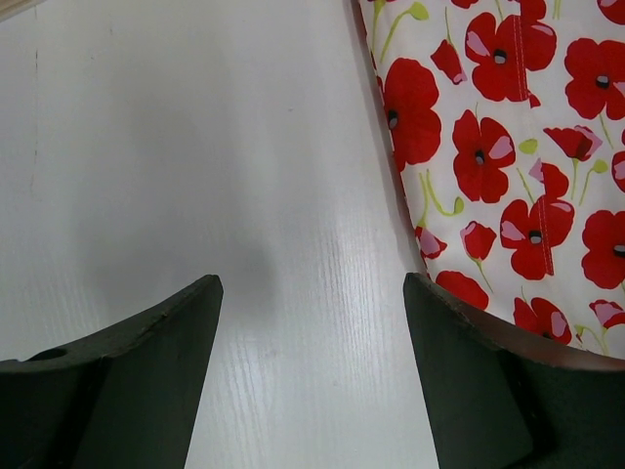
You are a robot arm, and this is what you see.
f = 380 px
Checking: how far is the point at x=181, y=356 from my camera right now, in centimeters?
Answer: 10.6 cm.
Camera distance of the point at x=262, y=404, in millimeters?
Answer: 213 mm.
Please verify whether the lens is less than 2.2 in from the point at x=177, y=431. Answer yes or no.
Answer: No.
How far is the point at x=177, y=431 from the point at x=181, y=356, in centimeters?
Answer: 2.0 cm.
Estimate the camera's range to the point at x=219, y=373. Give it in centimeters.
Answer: 20.7 cm.
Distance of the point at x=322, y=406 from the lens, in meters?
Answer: 0.222 m.
